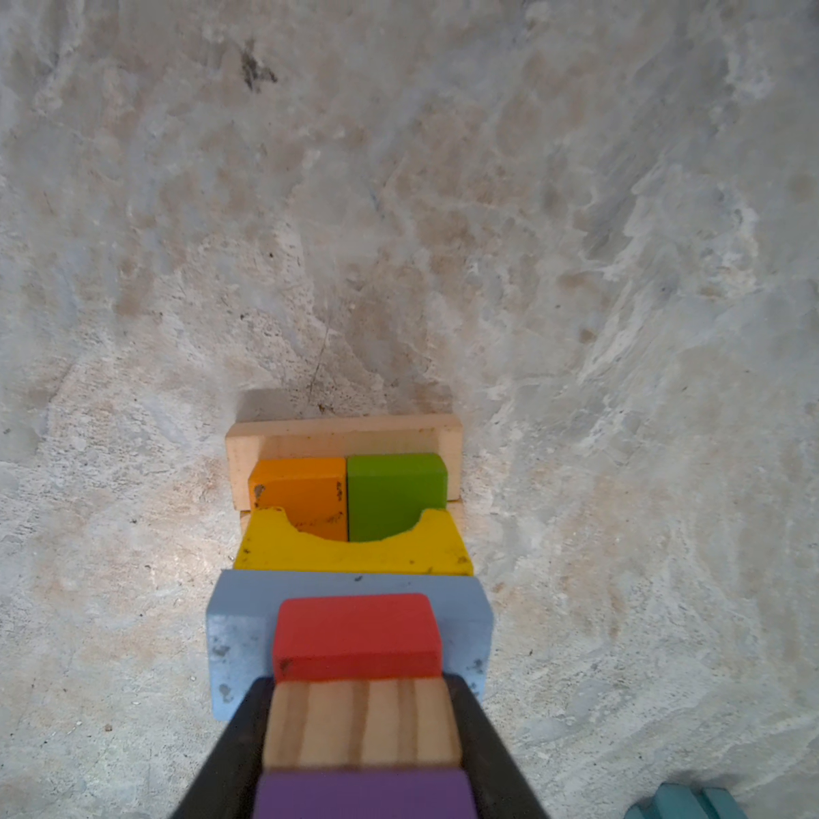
### How must the striped cube at (362, 725) translate in the camera frame (left/right, up/down, forward/back) to arrive where the blue block at (235, 639) is?
26 mm left / 2 mm up / 25 mm forward

### If the yellow arch at (348, 554) were slid to the striped cube at (362, 725), which way would it move in the image, down or up?
down

### Consider the red cube at (358, 636). Is the blue block at (235, 639) to its right or its left in the image?
left

### In this wrist-camera image, is the striped cube at (362, 725) farther from the camera than the yellow arch at (348, 554) or closer to it?
closer

### the move from the yellow arch at (348, 554) to the red cube at (358, 636) in camera left/right, up/down, forward/back?
2 mm right / 6 mm down / 31 mm back

